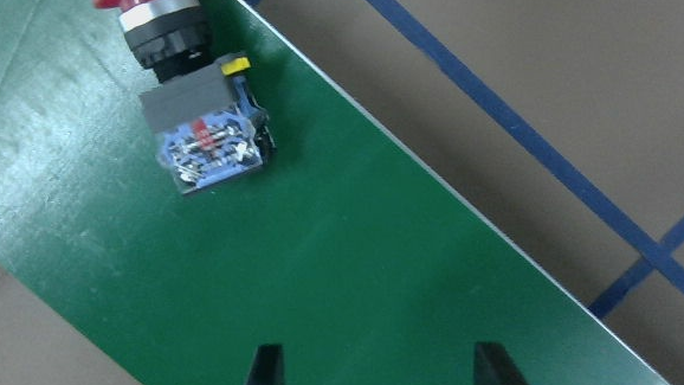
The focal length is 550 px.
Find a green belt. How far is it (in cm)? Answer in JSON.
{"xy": [347, 269], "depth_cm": 22.5}
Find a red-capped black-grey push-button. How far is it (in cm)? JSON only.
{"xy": [194, 98], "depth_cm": 19.6}
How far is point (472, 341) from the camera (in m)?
0.23
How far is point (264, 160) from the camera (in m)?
0.21
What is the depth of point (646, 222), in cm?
28.3
